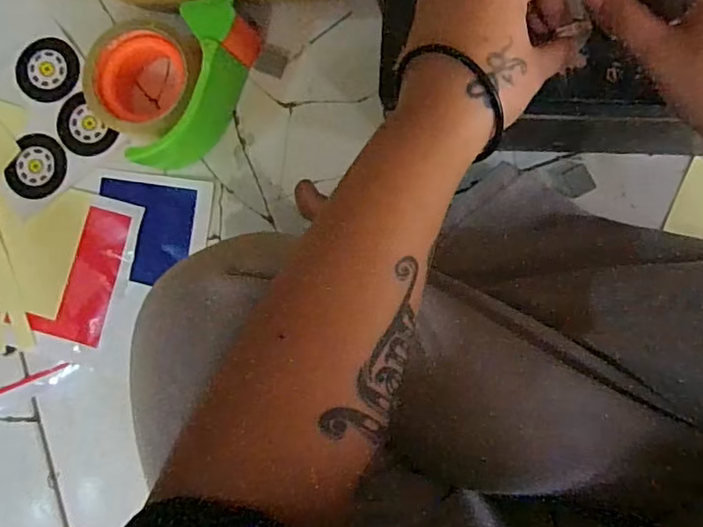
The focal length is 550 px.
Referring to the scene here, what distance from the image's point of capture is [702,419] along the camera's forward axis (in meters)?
0.31

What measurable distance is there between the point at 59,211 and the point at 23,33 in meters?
0.17

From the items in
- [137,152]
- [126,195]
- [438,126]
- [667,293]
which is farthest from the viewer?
[126,195]

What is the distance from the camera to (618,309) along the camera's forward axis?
345 millimetres

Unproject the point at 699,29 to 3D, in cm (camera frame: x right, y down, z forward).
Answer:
(14.9, -10.1, 22.2)

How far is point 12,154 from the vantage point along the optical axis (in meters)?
0.52

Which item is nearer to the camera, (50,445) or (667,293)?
(667,293)

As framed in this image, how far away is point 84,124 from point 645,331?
490 millimetres

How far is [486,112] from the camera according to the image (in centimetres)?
24.9

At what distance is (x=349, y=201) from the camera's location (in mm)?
251

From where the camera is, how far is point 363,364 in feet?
0.79

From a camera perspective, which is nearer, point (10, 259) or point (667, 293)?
point (667, 293)

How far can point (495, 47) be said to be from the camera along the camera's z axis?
0.24 m

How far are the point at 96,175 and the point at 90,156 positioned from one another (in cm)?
1.9

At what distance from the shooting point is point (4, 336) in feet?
1.72

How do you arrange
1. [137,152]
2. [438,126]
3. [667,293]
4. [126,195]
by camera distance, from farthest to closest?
1. [126,195]
2. [137,152]
3. [667,293]
4. [438,126]

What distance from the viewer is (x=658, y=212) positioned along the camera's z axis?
43.3 centimetres

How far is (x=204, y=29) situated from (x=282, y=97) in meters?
0.08

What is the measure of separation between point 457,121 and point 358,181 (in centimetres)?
5.2

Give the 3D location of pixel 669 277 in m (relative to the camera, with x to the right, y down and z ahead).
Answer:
(0.199, 0.009, 0.332)

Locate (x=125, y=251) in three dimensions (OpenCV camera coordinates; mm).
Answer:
(-196, -12, 505)

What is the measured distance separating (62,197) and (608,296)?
0.46 m

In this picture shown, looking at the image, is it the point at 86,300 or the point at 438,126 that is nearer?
the point at 438,126
